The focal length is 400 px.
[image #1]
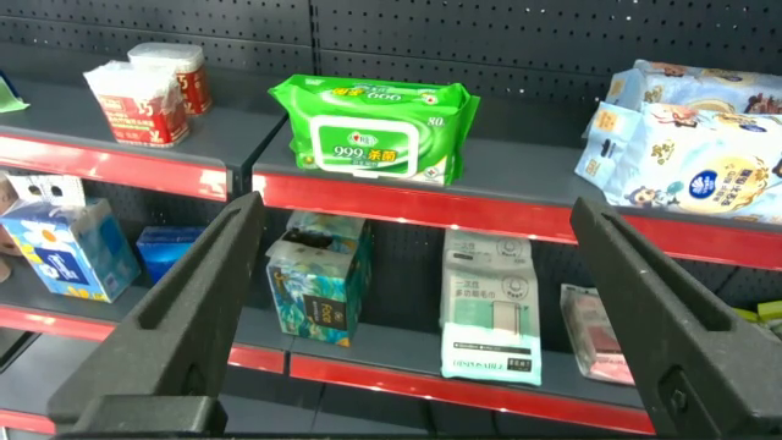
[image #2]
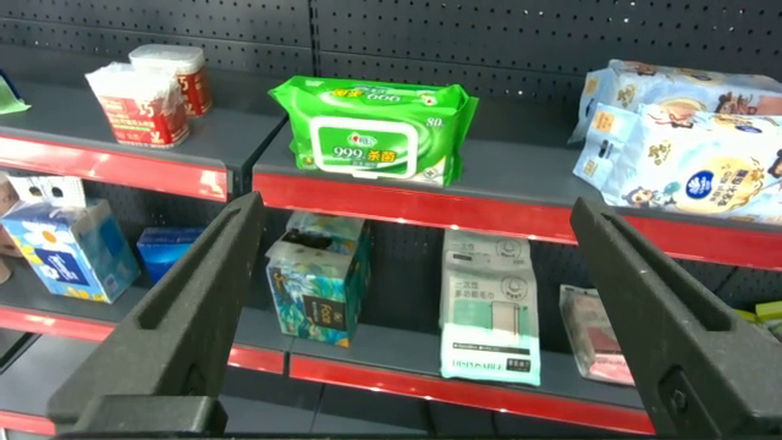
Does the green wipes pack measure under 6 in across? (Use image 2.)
Yep
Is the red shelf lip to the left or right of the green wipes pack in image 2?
Left
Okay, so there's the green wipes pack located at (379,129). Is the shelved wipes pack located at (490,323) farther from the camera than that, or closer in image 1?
Farther
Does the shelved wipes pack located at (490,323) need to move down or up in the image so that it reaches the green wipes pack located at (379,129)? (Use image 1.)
Up
